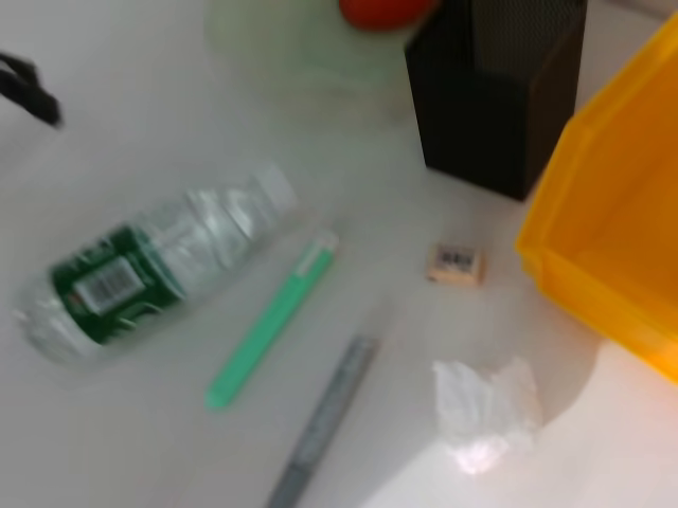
What's the distance between the surface at (349, 422) and the surface at (9, 330)? Roughly is fine.
Roughly 10 inches in a straight line.

Need to know the nearer one: the surface at (28, 50) or the surface at (47, 344).
the surface at (47, 344)

Verify: the surface at (657, 418) has smaller depth from the camera than the surface at (9, 330).
Yes.

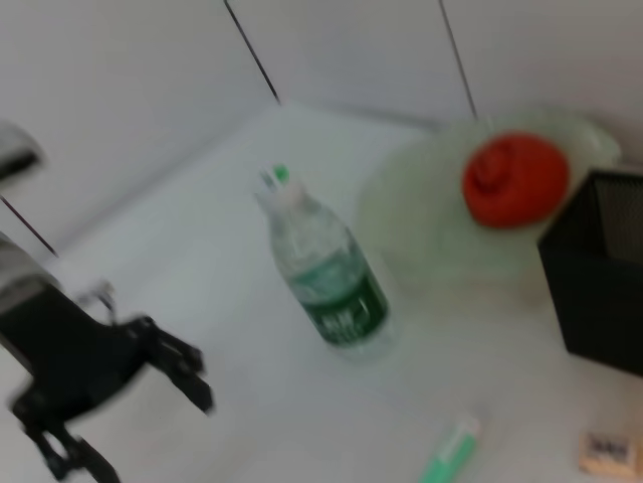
What's the distance between the surface at (306, 295) and the surface at (287, 300)? Roughly is fine.
Roughly 5 inches in a straight line.

Need to know the nearer one: the surface at (287, 300) or the surface at (608, 369).
the surface at (608, 369)

Verify: the surface at (58, 47) has smaller depth from the camera than the surface at (455, 396).
No.

